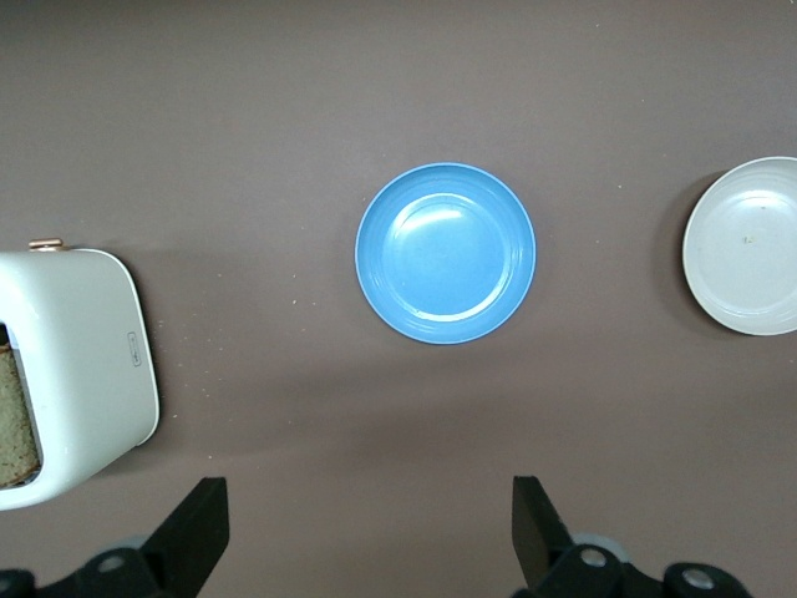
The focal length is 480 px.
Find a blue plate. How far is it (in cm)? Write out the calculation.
Position in the image: (446, 249)
Endpoints: (445, 163), (445, 343)
Apparent span = 343 − 163 = 180 px
Real span ≈ 19.8 cm
Distance from the camera = focal length × real span ÷ apparent span = 480 × 19.8 ÷ 180 = 52.8 cm
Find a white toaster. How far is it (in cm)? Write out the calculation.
Position in the image: (70, 310)
Endpoints: (79, 249), (79, 482)
Apparent span = 482 − 249 = 233 px
Real span ≈ 22.8 cm
Distance from the camera = focal length × real span ÷ apparent span = 480 × 22.8 ÷ 233 = 47.0 cm
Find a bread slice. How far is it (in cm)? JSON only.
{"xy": [18, 445], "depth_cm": 40.0}
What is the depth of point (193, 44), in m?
0.53
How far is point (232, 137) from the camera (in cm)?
53.7
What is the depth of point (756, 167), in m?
0.53
